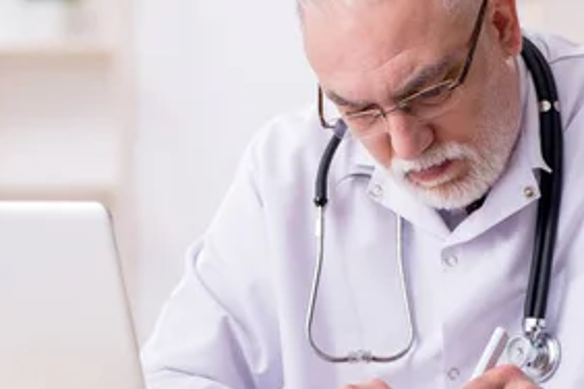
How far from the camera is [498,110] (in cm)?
213

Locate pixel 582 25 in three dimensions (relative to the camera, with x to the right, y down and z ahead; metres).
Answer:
(0.84, -0.49, 5.03)

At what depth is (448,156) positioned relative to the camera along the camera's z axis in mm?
2077

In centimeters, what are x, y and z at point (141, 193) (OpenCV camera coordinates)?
(-43, 0, 499)

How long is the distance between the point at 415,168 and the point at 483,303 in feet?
0.65

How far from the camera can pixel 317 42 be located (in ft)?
6.71

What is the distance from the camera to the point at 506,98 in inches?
84.7

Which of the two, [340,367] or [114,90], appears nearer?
[340,367]

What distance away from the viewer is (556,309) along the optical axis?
2.13 m

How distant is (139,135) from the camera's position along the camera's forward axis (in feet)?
16.4

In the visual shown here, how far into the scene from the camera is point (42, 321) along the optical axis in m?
1.53

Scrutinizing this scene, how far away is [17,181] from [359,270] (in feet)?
9.42

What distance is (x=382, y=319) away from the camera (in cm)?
221

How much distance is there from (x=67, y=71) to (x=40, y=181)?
12.7 inches

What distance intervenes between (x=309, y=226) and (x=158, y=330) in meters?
0.24

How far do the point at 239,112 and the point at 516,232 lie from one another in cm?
285

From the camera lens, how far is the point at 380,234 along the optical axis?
2.23m

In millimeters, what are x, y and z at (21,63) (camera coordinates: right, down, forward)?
(-769, -374, 4959)

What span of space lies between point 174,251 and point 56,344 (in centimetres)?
346

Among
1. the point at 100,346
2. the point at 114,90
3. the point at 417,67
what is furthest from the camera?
the point at 114,90

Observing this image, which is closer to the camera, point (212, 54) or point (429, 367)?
point (429, 367)

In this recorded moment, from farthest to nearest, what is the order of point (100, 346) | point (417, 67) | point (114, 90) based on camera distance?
1. point (114, 90)
2. point (417, 67)
3. point (100, 346)
